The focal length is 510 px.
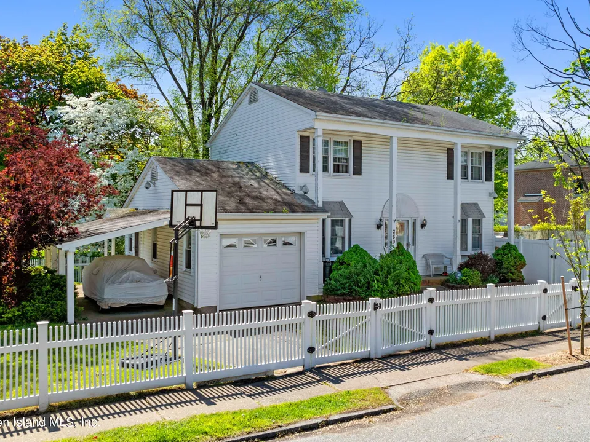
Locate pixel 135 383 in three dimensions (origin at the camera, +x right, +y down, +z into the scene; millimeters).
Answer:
(-2437, 2487, 7909)

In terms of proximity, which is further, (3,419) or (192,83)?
(192,83)

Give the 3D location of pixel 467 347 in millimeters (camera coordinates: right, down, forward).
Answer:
(3792, 2774, 10899)

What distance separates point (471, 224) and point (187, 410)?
15.6m

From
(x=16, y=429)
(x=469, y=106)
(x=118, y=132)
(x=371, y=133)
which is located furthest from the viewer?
(x=469, y=106)

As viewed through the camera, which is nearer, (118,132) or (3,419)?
(3,419)

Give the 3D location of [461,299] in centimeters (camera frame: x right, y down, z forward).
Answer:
(369, 174, 1096)

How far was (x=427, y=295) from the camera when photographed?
1058 cm

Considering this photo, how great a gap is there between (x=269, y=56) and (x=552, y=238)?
1839cm

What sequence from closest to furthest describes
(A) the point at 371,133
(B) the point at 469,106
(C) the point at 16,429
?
1. (C) the point at 16,429
2. (A) the point at 371,133
3. (B) the point at 469,106

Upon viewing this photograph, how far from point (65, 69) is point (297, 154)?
18792 mm

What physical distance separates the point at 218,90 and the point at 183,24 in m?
3.75

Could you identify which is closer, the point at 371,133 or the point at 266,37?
the point at 371,133

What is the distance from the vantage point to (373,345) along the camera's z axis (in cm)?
993

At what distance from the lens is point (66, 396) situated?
750cm

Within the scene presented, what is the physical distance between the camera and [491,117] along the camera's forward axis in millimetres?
32954

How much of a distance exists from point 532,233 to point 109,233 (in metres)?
29.1

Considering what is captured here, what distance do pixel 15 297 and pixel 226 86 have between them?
58.3 ft

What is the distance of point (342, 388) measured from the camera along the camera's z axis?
8303 mm

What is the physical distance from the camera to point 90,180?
14.5 metres

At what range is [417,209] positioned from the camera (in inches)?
727

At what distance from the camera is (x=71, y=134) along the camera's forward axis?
976 inches

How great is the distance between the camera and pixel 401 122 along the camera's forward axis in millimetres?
17872
